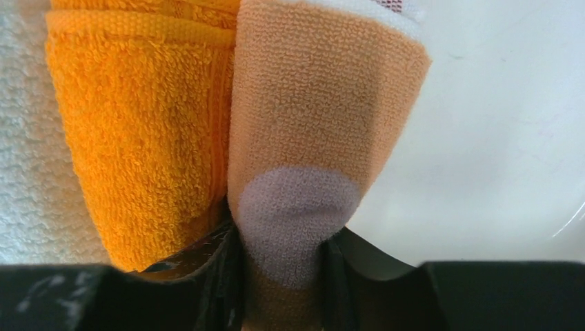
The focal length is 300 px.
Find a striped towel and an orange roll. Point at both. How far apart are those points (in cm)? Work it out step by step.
Striped towel: pixel (317, 104), depth ≈ 8.5 cm
Orange roll: pixel (138, 124), depth ≈ 8.1 cm
Difference in the image plane ≈ 5.0 cm
Depth difference = 8.5 - 8.1 = 0.4 cm
Total distance = sqrt(difference in the image plane^2 + depth difference^2) = sqrt(5.0^2 + 0.4^2) = 5.0 cm
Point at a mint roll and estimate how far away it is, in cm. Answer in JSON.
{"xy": [24, 138], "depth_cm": 8.8}
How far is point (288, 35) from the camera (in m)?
0.08
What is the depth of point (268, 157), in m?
0.09
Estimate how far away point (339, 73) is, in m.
0.08
